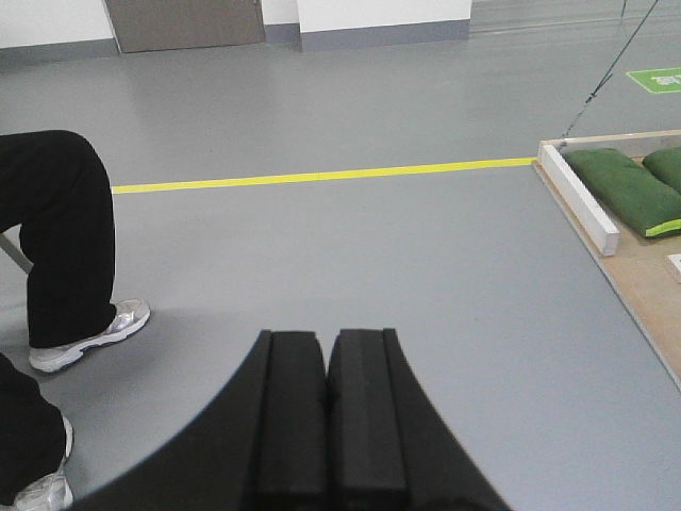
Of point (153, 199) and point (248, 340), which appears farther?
point (153, 199)

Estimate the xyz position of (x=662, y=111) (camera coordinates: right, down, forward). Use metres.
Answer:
(1.325, -0.482, 2.108)

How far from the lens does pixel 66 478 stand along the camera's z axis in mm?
1057

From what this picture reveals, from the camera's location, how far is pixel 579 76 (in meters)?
2.443

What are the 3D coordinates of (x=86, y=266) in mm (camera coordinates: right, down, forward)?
(-542, 76, 1193)

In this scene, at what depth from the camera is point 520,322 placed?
1274mm

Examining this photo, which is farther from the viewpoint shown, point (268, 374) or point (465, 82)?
point (465, 82)

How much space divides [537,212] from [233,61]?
211.1 centimetres

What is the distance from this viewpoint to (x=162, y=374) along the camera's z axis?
4.085ft

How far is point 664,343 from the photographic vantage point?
1.163 meters

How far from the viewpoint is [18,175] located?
1.019 metres

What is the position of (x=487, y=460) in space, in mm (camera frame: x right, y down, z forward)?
(301, 430, 1003)

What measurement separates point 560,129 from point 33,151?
1799 mm

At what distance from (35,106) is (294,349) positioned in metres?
3.074

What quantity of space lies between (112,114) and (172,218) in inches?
43.17

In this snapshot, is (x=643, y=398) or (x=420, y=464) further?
(x=643, y=398)

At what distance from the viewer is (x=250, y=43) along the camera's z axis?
3.319m

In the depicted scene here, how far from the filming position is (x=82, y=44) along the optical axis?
3.362 m

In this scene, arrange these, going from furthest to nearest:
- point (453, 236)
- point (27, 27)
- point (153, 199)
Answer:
point (27, 27), point (153, 199), point (453, 236)

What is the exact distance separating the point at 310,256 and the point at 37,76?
2.548m

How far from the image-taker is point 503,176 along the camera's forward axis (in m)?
1.807

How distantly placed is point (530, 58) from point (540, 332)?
190.6 cm

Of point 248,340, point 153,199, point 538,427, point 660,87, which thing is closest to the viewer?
point 538,427
